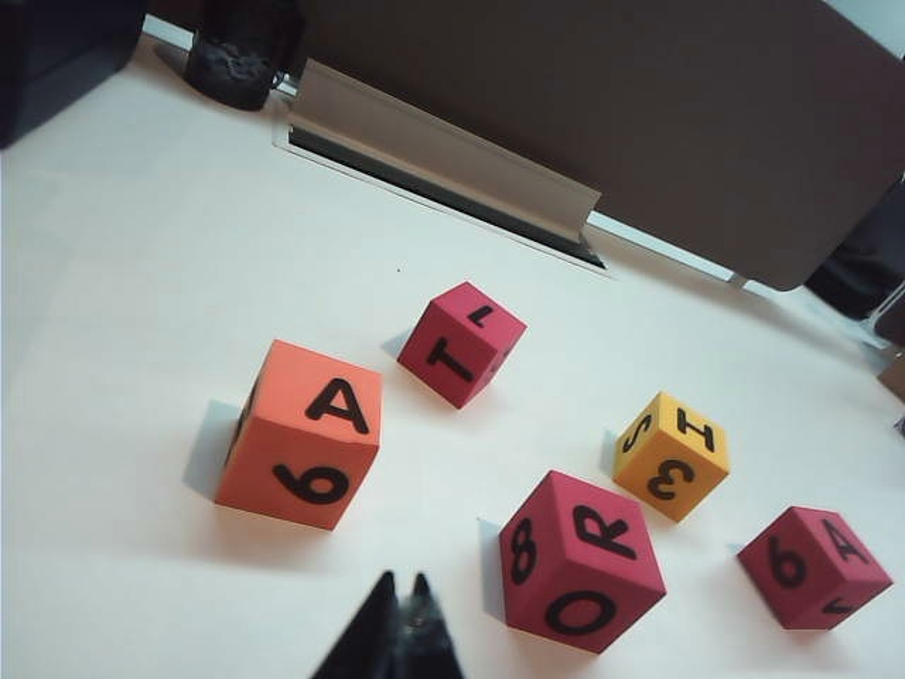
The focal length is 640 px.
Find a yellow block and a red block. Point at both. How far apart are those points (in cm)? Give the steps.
Yellow block: at (670, 453), depth ≈ 38.7 cm
Red block: at (815, 573), depth ≈ 36.4 cm
Gap across the image ≈ 9.7 cm
Depth gap = 38.7 − 36.4 = 2.3 cm
Distance = √(gap across the image² + depth gap²) = √(9.7² + 2.3²) = 10.0 cm
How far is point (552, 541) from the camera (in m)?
0.270
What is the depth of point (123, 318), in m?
0.318
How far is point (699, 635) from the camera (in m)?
0.333
